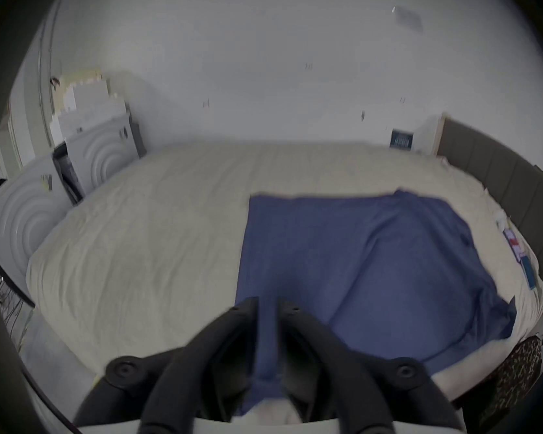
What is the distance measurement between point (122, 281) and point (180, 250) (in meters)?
0.144

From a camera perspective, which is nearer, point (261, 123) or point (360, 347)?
point (360, 347)

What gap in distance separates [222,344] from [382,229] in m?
0.405

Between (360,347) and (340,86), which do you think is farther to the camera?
(340,86)

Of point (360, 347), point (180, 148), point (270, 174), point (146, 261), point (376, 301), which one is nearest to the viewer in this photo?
point (360, 347)

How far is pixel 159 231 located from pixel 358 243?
44.5 cm

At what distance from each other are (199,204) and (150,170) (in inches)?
19.05

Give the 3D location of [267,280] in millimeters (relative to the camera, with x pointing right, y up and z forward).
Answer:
(-6, -104, 291)

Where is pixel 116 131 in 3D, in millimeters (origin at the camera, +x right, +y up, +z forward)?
(-1013, 563, 833)

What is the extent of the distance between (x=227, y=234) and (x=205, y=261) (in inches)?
3.06

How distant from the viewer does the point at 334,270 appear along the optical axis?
0.299 metres

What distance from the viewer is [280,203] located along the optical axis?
0.451 metres

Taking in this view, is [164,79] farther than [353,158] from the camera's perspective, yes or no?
Yes

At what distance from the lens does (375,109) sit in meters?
0.888

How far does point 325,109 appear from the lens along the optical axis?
94.5cm

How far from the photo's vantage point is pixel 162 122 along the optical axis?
3.493 ft

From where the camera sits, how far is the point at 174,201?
0.487m

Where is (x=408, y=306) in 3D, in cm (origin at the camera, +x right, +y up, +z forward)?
(23.0, -14.8, 22.8)

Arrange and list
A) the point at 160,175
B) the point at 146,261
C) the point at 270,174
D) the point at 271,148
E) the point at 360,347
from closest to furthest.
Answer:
the point at 360,347
the point at 146,261
the point at 270,174
the point at 160,175
the point at 271,148

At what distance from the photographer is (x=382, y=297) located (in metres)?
0.251

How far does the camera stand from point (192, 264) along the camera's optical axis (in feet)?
1.042

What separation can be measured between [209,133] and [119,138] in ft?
2.094

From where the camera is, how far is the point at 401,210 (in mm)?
409
